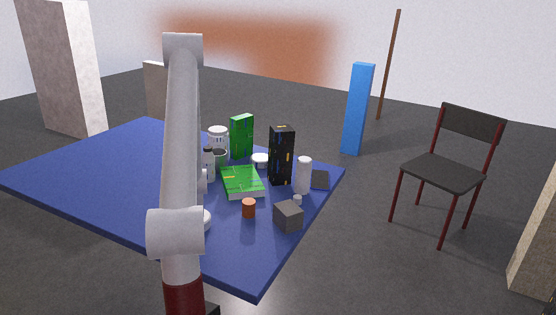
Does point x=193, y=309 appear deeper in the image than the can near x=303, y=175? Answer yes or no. no
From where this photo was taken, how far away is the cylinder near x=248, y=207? 1.08 m
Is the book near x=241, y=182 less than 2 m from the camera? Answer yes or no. yes
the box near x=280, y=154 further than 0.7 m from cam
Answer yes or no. yes
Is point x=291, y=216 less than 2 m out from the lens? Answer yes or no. yes
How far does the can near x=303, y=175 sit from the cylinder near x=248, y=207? 0.23 m
